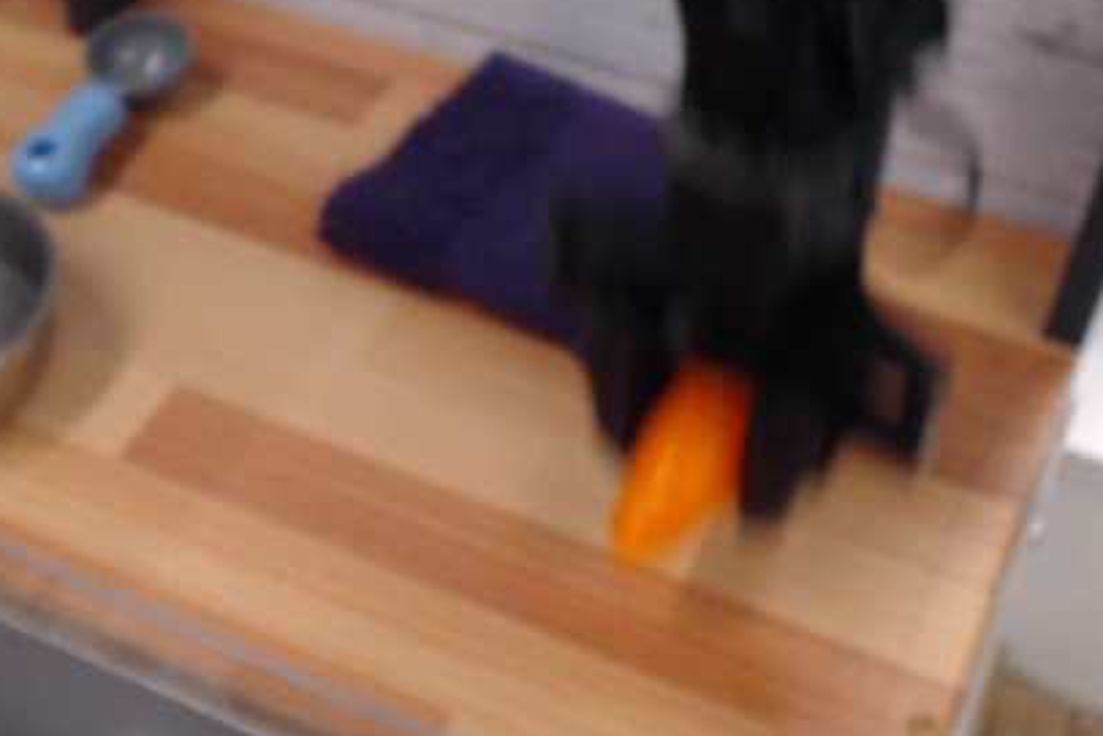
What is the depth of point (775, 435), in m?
0.37
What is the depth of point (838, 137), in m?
0.34
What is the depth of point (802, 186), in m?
0.33
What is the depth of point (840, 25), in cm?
30.8
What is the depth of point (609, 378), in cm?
40.3
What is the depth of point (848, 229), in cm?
37.8
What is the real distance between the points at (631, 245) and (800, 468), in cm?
6.4
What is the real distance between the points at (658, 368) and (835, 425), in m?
0.06
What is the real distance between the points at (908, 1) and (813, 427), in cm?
9.8
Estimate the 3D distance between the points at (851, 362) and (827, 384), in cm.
1.2
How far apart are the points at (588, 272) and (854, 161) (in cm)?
7.4
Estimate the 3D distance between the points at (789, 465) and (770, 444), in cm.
0.7
